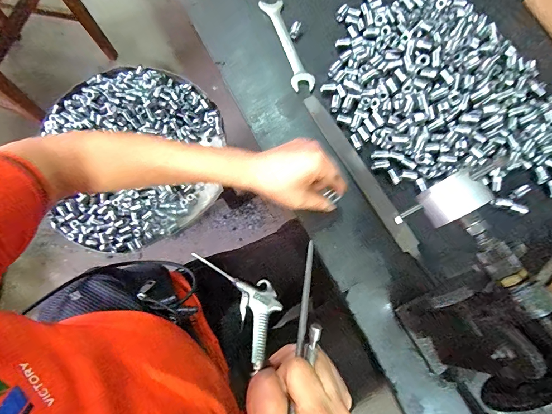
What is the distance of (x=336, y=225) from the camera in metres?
0.410

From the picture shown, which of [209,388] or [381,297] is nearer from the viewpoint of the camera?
[209,388]

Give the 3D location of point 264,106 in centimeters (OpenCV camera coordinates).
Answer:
(-1.6, -14.6, 45.4)

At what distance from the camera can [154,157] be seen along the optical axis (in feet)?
1.049

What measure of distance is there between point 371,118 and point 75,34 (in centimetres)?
119.8

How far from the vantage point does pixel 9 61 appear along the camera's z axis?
113.8cm

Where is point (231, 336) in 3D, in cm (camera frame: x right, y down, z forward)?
(-6.5, 19.0, 45.8)

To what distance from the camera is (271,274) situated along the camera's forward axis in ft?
1.690

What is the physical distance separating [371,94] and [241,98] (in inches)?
7.26

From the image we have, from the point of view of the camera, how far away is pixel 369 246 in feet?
1.320

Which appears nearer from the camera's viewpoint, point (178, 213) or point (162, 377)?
point (162, 377)

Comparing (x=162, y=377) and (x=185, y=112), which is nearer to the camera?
(x=162, y=377)

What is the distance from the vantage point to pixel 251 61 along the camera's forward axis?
0.478 metres

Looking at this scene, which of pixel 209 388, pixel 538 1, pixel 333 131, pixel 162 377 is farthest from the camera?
pixel 538 1

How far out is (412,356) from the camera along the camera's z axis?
1.208 feet

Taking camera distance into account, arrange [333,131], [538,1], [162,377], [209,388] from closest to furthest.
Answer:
[162,377] < [209,388] < [333,131] < [538,1]

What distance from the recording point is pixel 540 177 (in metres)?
0.422

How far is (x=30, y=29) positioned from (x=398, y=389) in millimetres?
1456

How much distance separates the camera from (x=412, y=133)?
1.352 ft

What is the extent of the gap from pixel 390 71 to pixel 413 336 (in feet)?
1.152

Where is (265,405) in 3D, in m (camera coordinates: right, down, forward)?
(-0.007, 0.144, 0.227)

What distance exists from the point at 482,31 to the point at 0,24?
1077mm

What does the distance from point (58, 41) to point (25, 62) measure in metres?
0.160
